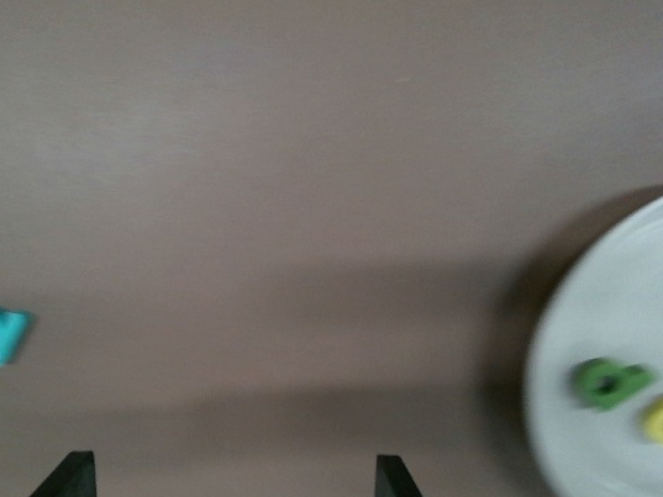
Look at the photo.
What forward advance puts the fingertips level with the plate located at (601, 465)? Approximately 81 mm.
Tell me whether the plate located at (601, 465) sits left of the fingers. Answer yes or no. no
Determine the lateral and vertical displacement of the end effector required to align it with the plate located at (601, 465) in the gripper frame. Right 187 mm, then down 42 mm.
